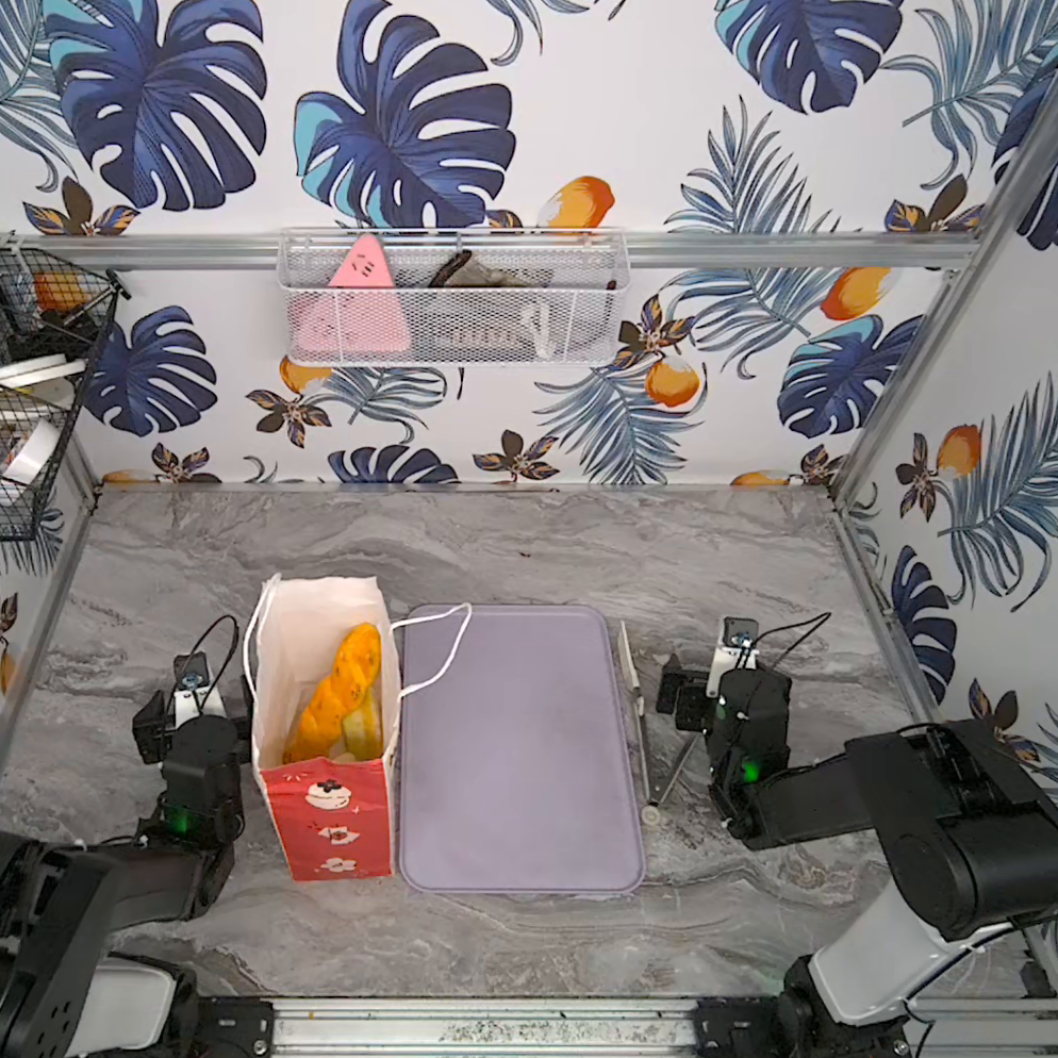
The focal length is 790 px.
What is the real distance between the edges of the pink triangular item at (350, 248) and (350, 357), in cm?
11.9
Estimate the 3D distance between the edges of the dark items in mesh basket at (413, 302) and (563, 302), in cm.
18.0
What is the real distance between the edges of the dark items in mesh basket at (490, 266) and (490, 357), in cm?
11.1
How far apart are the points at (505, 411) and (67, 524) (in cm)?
69.5
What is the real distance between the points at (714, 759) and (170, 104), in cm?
88.3
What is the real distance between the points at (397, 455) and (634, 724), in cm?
53.5
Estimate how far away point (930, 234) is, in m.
0.949
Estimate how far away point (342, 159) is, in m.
0.884
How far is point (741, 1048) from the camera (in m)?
0.751
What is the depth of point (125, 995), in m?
0.587
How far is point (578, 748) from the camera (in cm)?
94.6
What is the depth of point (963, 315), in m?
1.000
